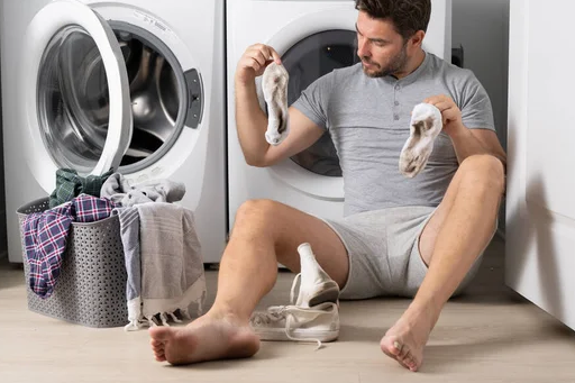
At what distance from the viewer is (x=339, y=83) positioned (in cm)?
210

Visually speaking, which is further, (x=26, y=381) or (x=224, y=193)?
(x=224, y=193)

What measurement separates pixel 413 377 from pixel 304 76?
1030mm

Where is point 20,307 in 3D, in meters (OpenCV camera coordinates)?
(-0.59, 0.26, 2.01)

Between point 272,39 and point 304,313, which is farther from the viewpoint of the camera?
point 272,39

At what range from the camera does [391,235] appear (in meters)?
1.95

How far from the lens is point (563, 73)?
65.4 inches

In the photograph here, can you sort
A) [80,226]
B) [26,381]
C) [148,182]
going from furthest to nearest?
[148,182] > [80,226] > [26,381]

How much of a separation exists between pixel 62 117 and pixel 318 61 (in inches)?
26.9

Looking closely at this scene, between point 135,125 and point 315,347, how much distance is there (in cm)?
98

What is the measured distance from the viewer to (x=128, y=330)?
1.80 m

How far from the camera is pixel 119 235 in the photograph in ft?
5.97

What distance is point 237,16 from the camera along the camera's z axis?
2.31 m

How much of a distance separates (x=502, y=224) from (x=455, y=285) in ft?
4.37

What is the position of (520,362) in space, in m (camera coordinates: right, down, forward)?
(0.40, 0.30, 1.59)

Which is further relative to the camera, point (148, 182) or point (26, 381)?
point (148, 182)

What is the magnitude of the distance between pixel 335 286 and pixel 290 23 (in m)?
0.82

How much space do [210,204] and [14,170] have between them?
522mm

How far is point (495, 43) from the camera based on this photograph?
292 centimetres

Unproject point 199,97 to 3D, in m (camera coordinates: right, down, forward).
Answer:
(-0.22, -0.24, 2.32)

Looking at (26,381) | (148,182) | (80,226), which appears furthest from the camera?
(148,182)

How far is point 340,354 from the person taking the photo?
5.35 ft

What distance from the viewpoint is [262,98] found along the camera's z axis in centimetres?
228
